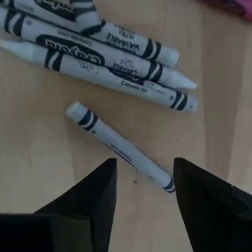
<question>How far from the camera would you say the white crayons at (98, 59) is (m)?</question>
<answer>Maybe 0.097 meters.</answer>
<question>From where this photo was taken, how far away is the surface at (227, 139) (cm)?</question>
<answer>Approximately 13.0 centimeters.</answer>
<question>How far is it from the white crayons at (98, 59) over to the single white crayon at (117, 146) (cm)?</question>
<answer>Best guess: 4.3 centimeters.</answer>
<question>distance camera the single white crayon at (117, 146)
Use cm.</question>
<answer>Close to 11.5 centimeters.</answer>
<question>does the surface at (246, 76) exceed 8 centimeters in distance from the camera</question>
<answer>Yes.</answer>
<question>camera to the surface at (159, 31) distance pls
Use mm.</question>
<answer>103 millimeters from the camera.</answer>
